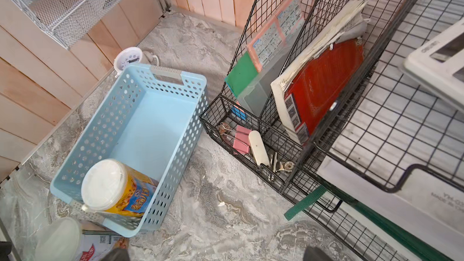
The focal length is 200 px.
the light blue basket located at (144,127) camera range (centimeters): 48
jaw tips to the white-lidded jar located at (117,190) forward along the gripper's pointing direction (centimeters): 15
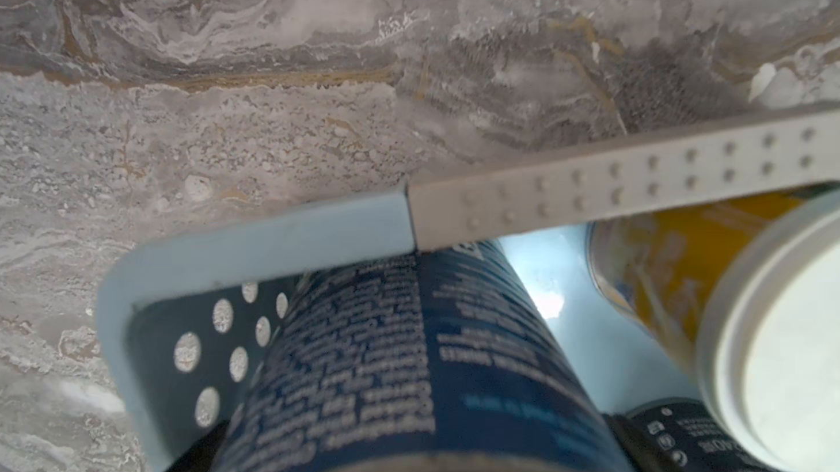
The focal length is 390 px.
the white-lidded jar located at (839,343) camera range (centimeters): 8
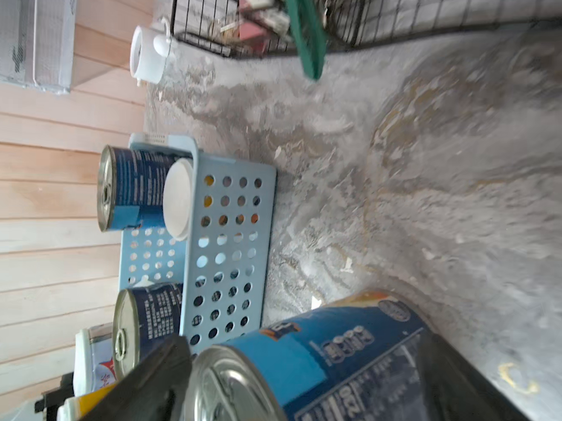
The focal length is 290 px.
the blue-labelled can located at (133,171) camera range (centimeters): 28
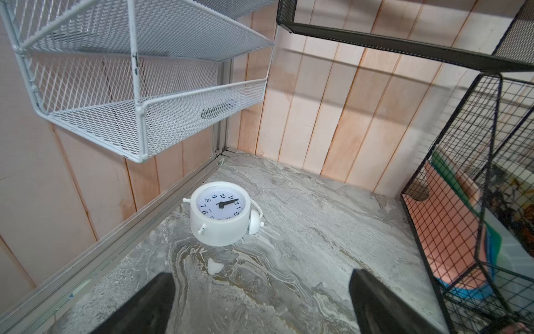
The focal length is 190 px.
the white alarm clock located at (223,215) camera range (centimeters): 26
